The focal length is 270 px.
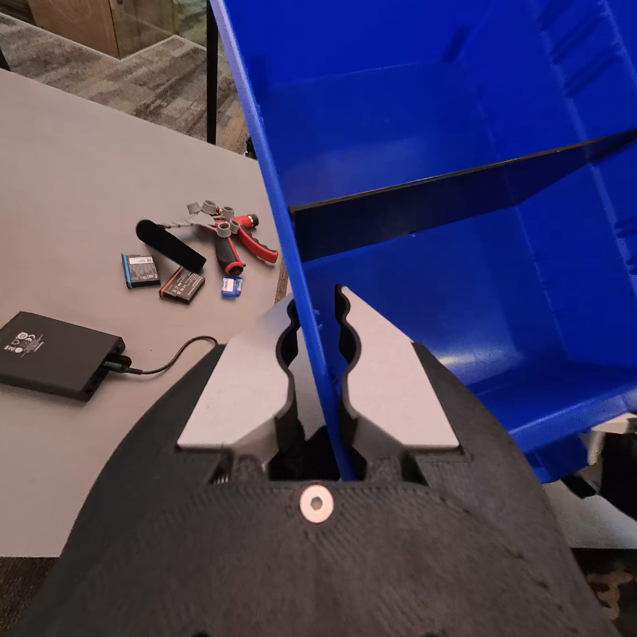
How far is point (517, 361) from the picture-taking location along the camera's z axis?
19.8cm

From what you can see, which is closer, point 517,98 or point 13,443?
point 517,98

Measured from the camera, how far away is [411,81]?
0.207 metres

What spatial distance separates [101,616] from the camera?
3.8 cm

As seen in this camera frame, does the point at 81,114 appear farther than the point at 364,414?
Yes

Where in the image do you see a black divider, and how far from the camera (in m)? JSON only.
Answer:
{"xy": [448, 182], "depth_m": 0.139}

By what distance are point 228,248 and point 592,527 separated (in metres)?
0.655

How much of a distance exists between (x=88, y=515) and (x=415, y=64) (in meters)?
0.308

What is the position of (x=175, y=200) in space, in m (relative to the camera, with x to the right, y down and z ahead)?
(-0.263, -0.216, 0.489)

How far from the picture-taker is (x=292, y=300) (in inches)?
4.71

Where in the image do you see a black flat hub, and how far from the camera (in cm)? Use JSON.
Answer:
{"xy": [51, 355], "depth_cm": 27.0}

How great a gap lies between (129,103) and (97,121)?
1983 millimetres

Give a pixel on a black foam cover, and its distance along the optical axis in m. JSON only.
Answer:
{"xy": [169, 246], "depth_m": 0.358}

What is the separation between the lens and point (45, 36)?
2039mm

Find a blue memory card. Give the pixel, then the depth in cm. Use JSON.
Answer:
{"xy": [231, 286], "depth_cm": 41.3}

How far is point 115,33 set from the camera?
209.9cm

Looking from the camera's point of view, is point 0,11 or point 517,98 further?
point 0,11

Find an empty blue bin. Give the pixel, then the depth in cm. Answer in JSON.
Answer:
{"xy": [431, 293], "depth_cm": 19.5}

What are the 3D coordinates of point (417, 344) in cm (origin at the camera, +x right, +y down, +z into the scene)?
(3.5, 0.9, 9.4)

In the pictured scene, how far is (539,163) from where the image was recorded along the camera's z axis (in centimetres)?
14.9

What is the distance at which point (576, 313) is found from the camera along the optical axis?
19.0 cm

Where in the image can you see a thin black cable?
(179, 355)

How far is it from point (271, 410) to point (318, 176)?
17.4 centimetres
